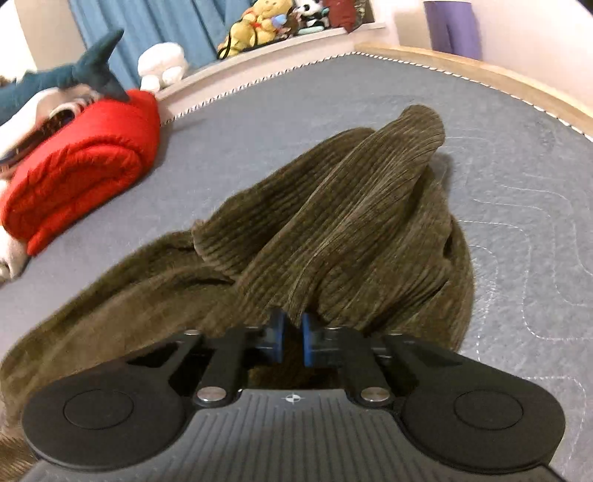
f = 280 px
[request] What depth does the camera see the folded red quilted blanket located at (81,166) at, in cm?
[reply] 51 cm
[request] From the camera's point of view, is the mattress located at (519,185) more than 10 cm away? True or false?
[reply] true
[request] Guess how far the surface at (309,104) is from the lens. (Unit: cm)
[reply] 59 cm
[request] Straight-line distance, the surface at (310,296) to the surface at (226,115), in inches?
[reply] 30 in
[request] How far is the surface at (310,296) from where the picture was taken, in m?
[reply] 0.15 m
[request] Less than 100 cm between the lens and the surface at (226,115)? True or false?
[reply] true
